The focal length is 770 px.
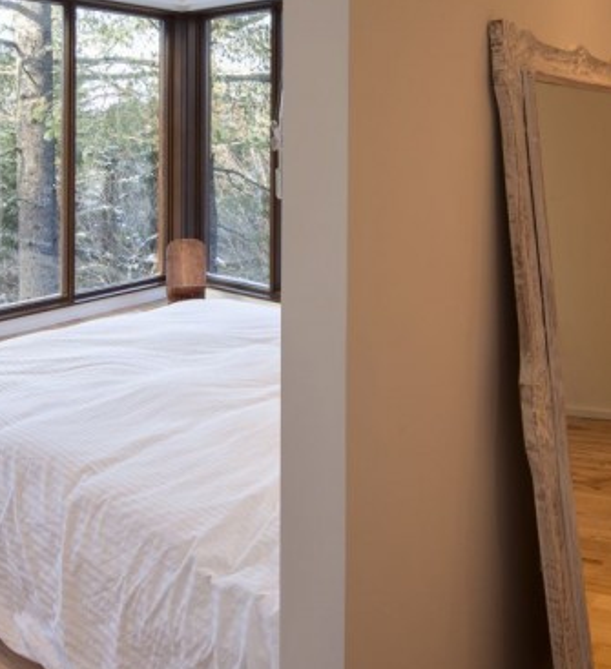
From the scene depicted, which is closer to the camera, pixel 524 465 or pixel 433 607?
pixel 433 607

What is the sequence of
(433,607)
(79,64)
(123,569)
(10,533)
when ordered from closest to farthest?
(433,607) < (123,569) < (10,533) < (79,64)

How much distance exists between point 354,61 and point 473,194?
0.47 m

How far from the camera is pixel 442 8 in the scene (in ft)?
4.18

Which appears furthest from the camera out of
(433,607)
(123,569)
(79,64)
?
(79,64)

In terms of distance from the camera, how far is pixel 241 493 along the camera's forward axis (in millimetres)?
1856

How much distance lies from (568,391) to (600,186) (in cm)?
57

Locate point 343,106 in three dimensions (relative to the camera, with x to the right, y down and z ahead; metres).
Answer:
(0.05, -0.32, 1.06)

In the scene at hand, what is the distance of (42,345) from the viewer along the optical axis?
9.63ft

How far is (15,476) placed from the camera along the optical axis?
80.9 inches

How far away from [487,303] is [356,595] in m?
0.64

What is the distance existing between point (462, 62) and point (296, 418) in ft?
2.26

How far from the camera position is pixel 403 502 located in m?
1.31

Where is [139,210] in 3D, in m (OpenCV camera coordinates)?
(-1.31, -0.98, 5.89)

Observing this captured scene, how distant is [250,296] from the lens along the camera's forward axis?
5.83m

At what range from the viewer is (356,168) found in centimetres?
109

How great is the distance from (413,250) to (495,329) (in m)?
0.41

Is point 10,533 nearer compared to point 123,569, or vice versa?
point 123,569

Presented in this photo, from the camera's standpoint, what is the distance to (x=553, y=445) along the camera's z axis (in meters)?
1.60

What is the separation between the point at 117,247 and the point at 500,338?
4.61 m

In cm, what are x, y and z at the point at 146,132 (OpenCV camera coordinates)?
(-124, -157, 580)

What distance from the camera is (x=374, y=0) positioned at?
3.57 ft

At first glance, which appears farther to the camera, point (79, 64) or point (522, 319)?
point (79, 64)
